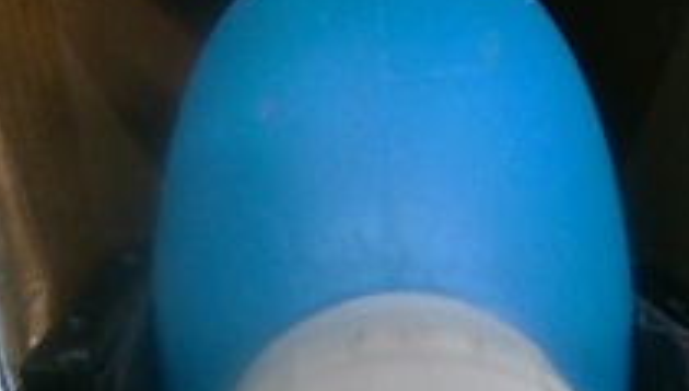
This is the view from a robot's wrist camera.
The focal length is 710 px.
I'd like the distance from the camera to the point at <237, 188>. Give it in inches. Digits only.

3.1

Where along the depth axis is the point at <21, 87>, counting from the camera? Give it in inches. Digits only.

3.5

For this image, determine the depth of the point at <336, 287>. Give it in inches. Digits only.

2.9

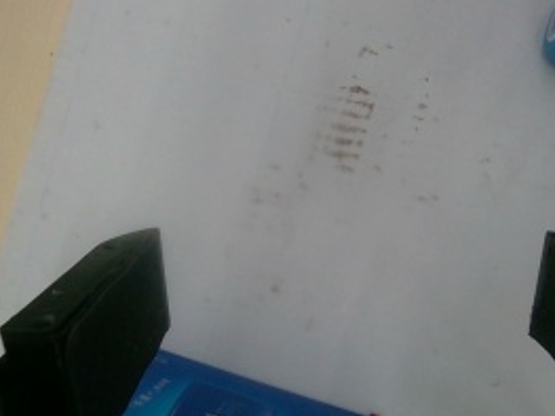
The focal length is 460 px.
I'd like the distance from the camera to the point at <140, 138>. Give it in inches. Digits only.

16.4

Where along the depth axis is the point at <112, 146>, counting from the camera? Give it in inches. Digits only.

16.6

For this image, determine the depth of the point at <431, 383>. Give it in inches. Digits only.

14.9

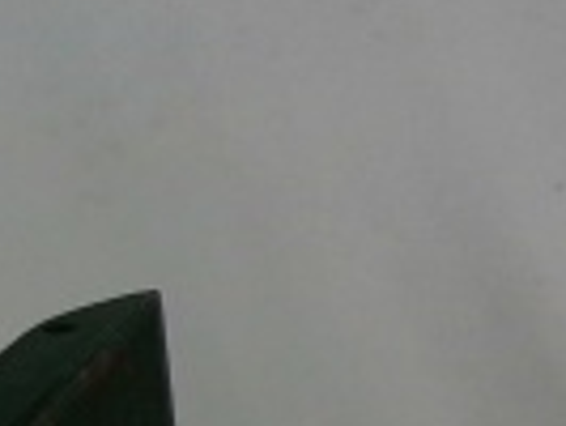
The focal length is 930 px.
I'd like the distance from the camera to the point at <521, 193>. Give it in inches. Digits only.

8.9

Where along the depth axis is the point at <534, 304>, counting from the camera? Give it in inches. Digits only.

8.6

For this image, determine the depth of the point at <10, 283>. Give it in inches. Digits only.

9.9

